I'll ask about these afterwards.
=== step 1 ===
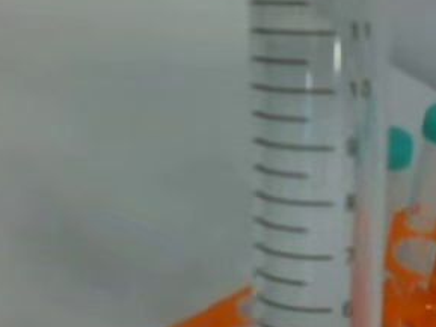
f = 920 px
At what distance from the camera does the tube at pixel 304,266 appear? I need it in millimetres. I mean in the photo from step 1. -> 106
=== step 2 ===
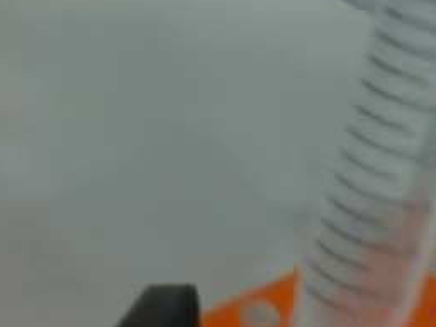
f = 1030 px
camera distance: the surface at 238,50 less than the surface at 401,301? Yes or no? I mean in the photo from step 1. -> No
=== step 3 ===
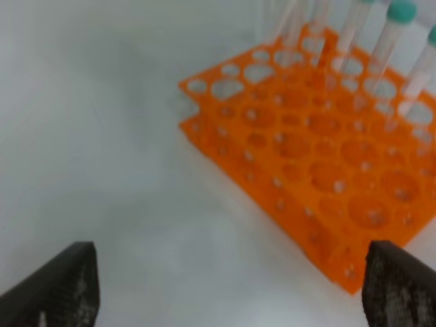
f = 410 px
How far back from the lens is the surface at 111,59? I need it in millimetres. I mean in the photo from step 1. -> 668
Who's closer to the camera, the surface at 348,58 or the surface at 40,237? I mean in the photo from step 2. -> surface at 40,237
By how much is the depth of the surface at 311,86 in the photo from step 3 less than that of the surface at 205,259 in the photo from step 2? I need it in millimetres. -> 132
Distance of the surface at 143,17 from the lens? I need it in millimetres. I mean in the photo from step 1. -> 729
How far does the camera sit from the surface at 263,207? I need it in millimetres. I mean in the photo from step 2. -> 551
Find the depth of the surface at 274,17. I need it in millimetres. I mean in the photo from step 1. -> 103
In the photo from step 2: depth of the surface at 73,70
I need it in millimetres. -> 629
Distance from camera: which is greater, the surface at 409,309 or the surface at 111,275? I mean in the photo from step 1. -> surface at 111,275
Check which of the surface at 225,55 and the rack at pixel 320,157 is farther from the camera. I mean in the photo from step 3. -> surface at 225,55
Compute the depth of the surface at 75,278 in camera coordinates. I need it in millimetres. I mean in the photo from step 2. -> 487
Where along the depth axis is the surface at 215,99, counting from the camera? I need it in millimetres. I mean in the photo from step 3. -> 342
